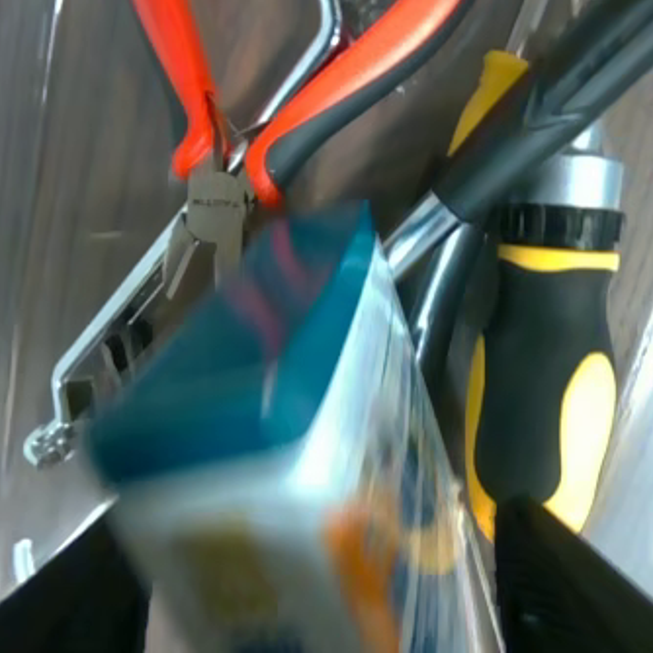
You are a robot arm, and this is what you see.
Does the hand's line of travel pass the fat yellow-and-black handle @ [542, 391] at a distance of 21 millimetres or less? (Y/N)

N

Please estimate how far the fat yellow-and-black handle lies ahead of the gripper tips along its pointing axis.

26 millimetres

